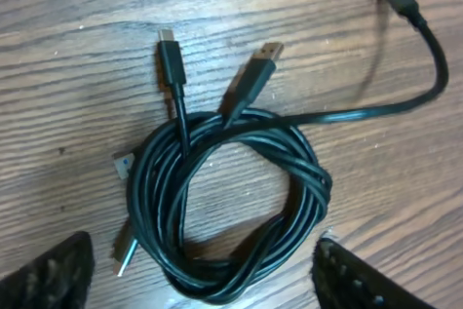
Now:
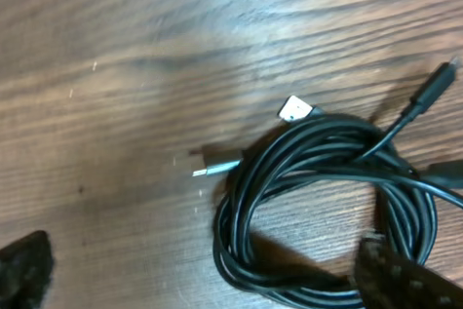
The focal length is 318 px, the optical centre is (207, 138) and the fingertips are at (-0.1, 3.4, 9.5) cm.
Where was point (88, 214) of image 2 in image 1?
[67, 176]
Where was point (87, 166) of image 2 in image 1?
[69, 125]
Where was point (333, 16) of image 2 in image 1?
out of view
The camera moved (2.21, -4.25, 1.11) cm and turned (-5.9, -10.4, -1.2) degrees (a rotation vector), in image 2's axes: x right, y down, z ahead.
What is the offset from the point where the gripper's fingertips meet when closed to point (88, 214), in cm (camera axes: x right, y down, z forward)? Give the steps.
In image 1: (67, 176)
Lens distortion: small
Without the rotation = (67, 176) rotated by (5.9, 10.4, 1.2) degrees = (132, 140)
Disparity in y = 140 - 214 = -74 px
Pixels from centre = 140 - 138 = 2 px
Depth = (focal length * move down - pixels from centre * move ahead) / disparity = (318 * (-4.25) - 2 * 1.11) / (-74) = (-1351.5 - 2.22) / (-74) = -1353.72 / (-74) = 18.3 cm
Right of the camera = (x - centre x) * depth / focal length = (88 - 207) * 18.3 / 318 = -6.8 cm
Down from the camera = (y - centre y) * depth / focal length = (214 - 138) * 18.3 / 318 = 4.4 cm
Offset = (right, down, depth) - fingertips = (-6.8, 4.4, 18.3) - (-0.1, 3.4, 9.5) = (-6.7, 1.0, 8.8) cm
If I closed now, would that point be between the fingertips? no
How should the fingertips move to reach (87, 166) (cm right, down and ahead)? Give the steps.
In image 1: (69, 125)
Lens distortion: small
Without the rotation = (69, 125) rotated by (5.9, 10.4, 1.2) degrees = (133, 91)
Disparity in y = 91 - 166 = -75 px
Pixels from centre = 91 - 138 = -47 px
Depth = (focal length * move down - pixels from centre * move ahead) / disparity = (318 * (-4.25) - (-47) * 1.11) / (-75) = (-1351.5 - (-52.17)) / (-75) = -1299.33 / (-75) = 17.3 cm
Right of the camera = (x - centre x) * depth / focal length = (87 - 207) * 17.3 / 318 = -6.5 cm
Down from the camera = (y - centre y) * depth / focal length = (166 - 138) * 17.3 / 318 = 1.5 cm
Offset = (right, down, depth) - fingertips = (-6.5, 1.5, 17.3) - (-0.1, 3.4, 9.5) = (-6.4, -1.9, 7.8) cm
If I closed now, would that point be between the fingertips? no
